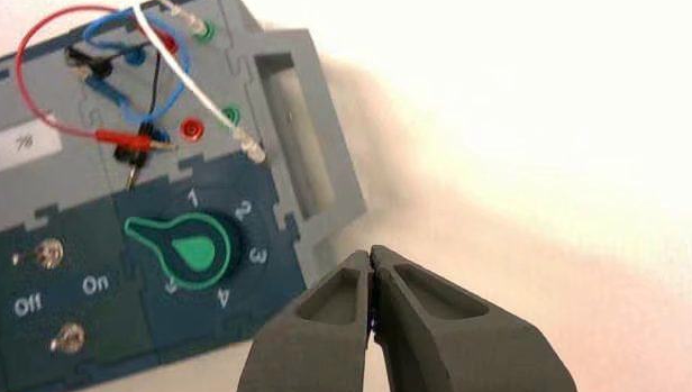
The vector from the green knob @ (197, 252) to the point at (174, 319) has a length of 5.3 centimeters.
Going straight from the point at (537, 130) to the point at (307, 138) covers 17.4 centimeters.
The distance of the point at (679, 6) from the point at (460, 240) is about 23.2 centimeters.
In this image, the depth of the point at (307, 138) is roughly 29.5 centimeters.
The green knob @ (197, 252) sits 26.6 centimeters from the camera.
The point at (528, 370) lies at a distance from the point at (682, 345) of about 34.6 centimeters.
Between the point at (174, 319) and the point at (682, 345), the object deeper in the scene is the point at (682, 345).
